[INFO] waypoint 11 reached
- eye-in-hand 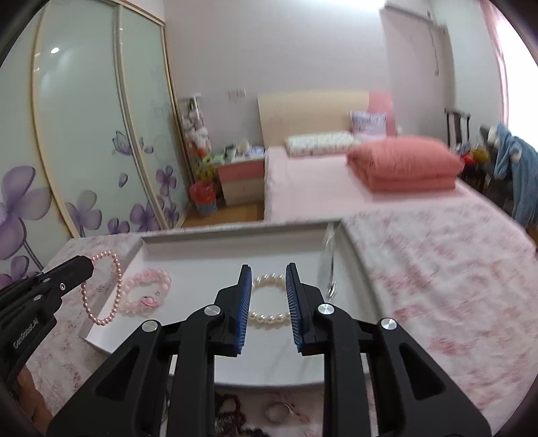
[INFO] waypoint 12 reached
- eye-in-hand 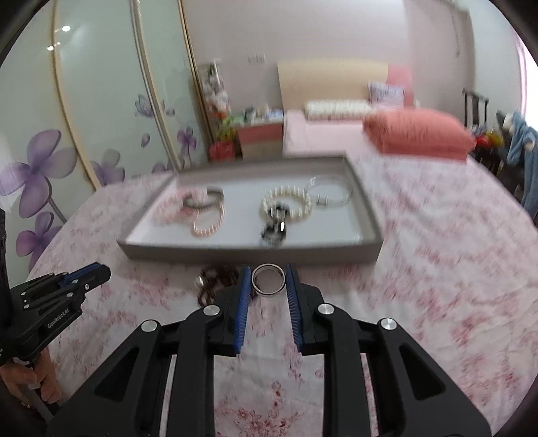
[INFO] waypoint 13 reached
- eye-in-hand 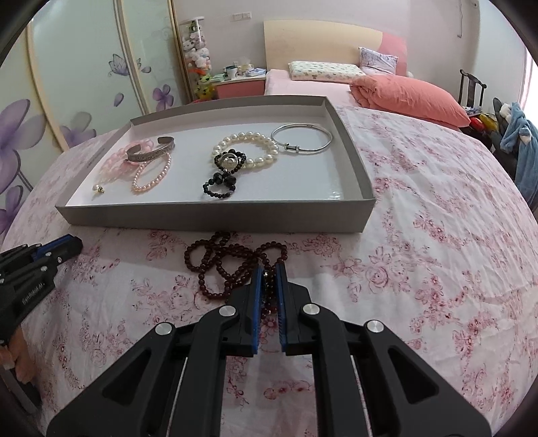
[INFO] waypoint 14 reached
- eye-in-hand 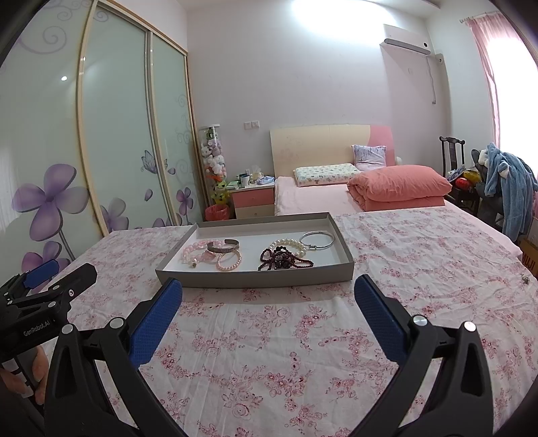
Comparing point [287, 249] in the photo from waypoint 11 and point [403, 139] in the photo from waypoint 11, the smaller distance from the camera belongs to point [287, 249] in the photo from waypoint 11.
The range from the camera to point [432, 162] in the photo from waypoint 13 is 19.8 cm.
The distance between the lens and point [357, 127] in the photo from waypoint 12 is 140.4 cm.
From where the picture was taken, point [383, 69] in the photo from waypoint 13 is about 138.2 cm away.
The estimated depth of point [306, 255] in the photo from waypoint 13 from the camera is 13.6 cm.
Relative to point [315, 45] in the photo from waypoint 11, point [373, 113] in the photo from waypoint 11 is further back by 27.1 cm.
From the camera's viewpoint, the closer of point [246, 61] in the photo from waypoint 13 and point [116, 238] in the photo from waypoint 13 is point [116, 238] in the photo from waypoint 13.
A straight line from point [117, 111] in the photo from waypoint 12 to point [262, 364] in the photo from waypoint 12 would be 144.6 cm long.
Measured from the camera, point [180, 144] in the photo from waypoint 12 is 164.5 cm away.
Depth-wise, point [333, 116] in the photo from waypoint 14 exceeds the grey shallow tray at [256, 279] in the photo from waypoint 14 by 180.4 cm.
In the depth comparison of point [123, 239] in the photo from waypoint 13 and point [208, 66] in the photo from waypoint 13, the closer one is point [123, 239] in the photo from waypoint 13.
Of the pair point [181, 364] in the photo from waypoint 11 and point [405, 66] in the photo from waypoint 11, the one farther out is point [405, 66] in the photo from waypoint 11.
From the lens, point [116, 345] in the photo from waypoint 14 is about 4.7 cm away.
